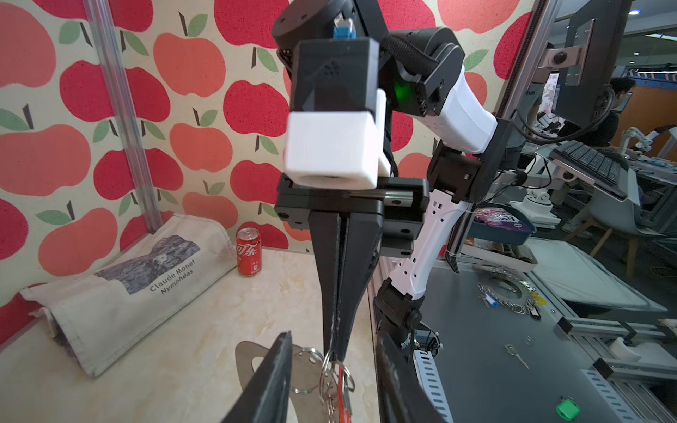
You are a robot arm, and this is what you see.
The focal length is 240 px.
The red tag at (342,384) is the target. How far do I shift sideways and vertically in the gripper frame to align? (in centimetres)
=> Right 1 centimetre, then down 5 centimetres.
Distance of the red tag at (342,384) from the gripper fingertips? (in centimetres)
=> Around 5 centimetres.
